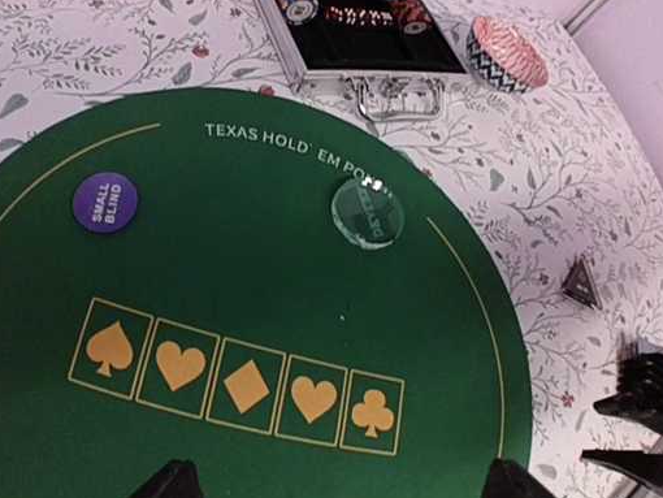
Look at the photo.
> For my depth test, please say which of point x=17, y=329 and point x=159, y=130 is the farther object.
point x=159, y=130
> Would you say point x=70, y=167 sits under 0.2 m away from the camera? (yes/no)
no
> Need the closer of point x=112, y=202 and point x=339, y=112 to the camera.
point x=112, y=202
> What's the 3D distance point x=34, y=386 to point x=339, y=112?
around 0.330 m
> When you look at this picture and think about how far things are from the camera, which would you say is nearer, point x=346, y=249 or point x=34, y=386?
point x=34, y=386
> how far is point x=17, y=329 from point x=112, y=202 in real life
around 0.108 m
